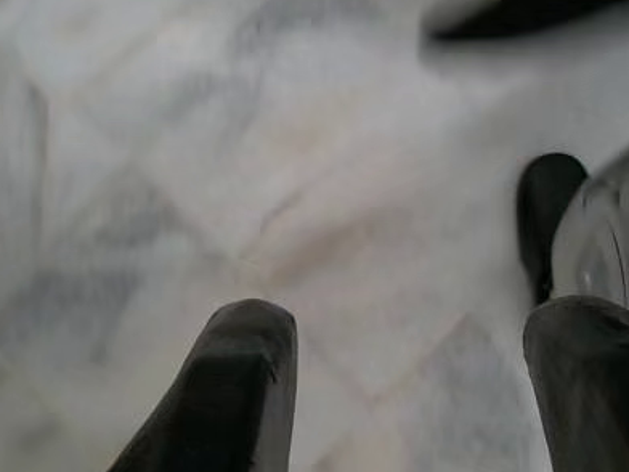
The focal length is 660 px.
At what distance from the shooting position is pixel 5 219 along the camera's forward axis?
73.0cm

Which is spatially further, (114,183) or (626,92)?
(114,183)

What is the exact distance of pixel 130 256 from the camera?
0.696 metres

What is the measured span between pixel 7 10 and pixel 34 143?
0.137m

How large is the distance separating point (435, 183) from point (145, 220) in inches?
11.74

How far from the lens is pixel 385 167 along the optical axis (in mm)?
634

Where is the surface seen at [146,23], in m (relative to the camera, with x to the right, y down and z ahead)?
(-0.165, -0.210, 0.682)

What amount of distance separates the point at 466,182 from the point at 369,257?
117 millimetres

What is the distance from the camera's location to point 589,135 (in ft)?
1.937

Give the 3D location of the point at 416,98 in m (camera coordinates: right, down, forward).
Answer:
(0.098, -0.129, 0.626)

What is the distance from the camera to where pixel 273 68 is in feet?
2.151

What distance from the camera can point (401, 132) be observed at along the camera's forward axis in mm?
630

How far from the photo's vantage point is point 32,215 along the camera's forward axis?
2.367 feet

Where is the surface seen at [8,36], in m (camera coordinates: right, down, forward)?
(-0.313, -0.205, 0.718)

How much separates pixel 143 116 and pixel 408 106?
0.878 feet

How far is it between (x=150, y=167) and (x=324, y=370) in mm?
271

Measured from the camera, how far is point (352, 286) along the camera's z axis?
2.114 ft

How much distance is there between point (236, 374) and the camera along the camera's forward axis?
7.2 cm

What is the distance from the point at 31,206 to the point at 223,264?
221mm
